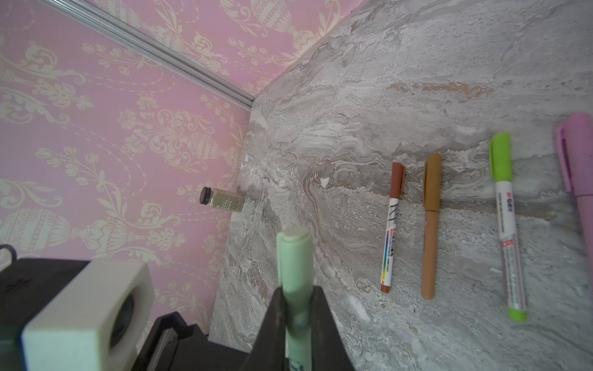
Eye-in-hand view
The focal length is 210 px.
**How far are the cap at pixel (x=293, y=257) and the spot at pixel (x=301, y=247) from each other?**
0.5 cm.

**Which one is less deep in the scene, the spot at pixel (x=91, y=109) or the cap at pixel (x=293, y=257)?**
The cap at pixel (x=293, y=257).

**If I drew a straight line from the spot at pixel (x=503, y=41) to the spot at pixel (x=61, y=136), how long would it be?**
78.9 cm.

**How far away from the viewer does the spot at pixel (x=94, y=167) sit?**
50.1 cm.

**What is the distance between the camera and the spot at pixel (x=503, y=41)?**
20.8 cm.

